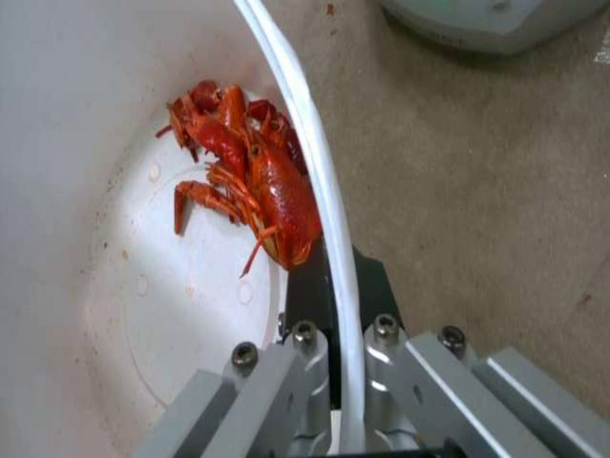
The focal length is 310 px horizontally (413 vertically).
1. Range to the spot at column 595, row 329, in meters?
Approximately 0.585 meters
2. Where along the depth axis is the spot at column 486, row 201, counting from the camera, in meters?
Approximately 0.664 meters
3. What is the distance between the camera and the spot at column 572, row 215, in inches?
Approximately 23.5 inches
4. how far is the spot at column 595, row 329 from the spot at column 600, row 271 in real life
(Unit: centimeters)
Approximately 8.3 centimeters
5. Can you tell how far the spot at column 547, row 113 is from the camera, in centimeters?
Approximately 61.4 centimeters
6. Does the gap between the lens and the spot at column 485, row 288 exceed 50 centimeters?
Yes
